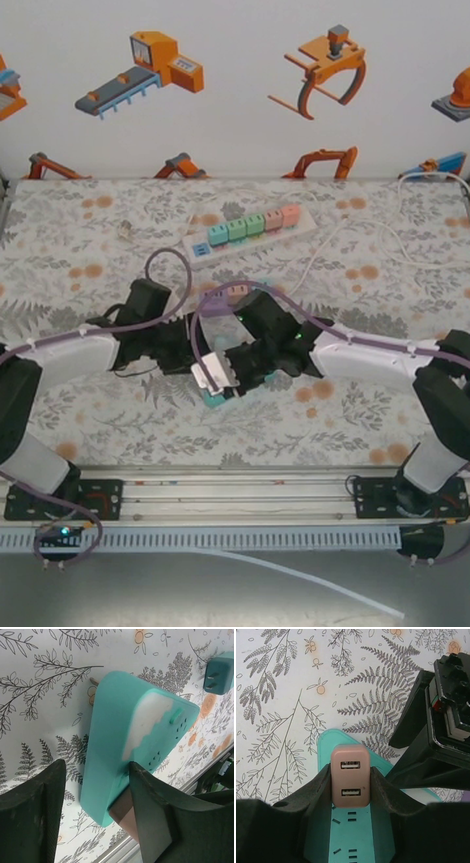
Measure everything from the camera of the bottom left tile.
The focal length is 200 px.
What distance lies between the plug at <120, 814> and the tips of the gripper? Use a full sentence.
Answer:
The Euclidean distance from the gripper fingertips to the plug at <120, 814> is 4 centimetres.
